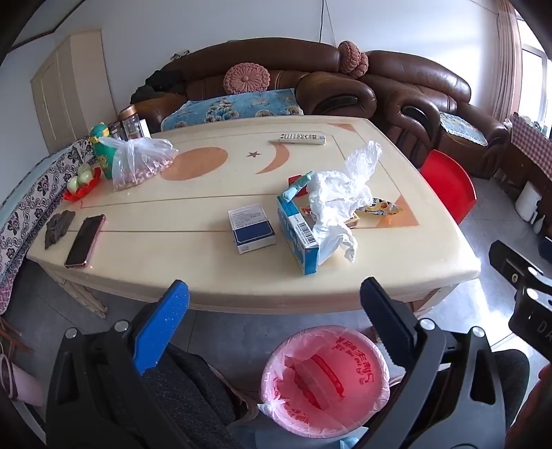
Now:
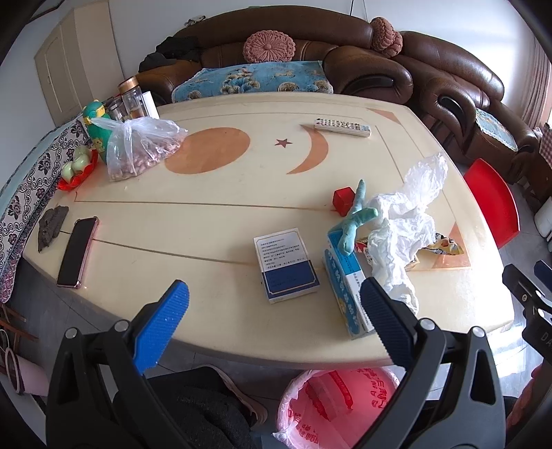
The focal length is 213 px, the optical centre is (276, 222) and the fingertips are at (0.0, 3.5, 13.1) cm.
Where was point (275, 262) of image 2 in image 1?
[243, 223]
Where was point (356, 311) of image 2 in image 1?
[300, 242]
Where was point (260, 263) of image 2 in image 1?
[232, 225]
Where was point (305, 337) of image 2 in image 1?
[267, 275]
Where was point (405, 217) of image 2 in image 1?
[339, 184]
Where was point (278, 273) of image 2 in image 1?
[245, 230]
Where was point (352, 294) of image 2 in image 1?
[294, 229]
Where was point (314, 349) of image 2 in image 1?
[275, 284]
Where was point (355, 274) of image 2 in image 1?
[295, 216]
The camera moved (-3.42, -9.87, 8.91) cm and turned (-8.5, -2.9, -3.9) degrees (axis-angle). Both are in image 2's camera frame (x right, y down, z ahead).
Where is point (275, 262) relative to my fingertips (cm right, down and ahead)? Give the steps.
Match in image 1: (243, 223)
Lens distortion: small
With the camera's turn undone = (243, 223) rotated by (8.5, 2.9, 3.9) degrees = (255, 189)
Disparity in y = 189 - 262 = -73 px
Pixels from centre = 189 - 222 = -33 px
Depth = (focal length * move down - pixels from centre * move ahead) / disparity = (213 * (-9.87) - (-33) * 8.91) / (-73) = (-2102.31 - (-294.03)) / (-73) = -1808.28 / (-73) = 24.8 cm
Right of the camera = (x - centre x) * depth / focal length = (275 - 276) * 24.8 / 213 = -0.1 cm
Down from the camera = (y - centre y) * depth / focal length = (262 - 222) * 24.8 / 213 = 4.7 cm
Offset = (right, down, depth) - fingertips = (-0.1, 4.7, 24.8) - (0.0, 3.5, 13.1) = (-0.1, 1.2, 11.7) cm
Between the fingers? no
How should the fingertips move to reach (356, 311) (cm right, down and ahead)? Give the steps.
Match in image 1: (300, 242)
Lens distortion: too large to triangulate
Estimated depth ~ 17.4 cm
Right of the camera ~ 7.4 cm
Down from the camera ~ 8.2 cm
Offset = (right, down, depth) - fingertips = (7.4, 8.2, 17.4) - (0.0, 3.5, 13.1) = (7.4, 4.7, 4.3) cm
Between the fingers? no
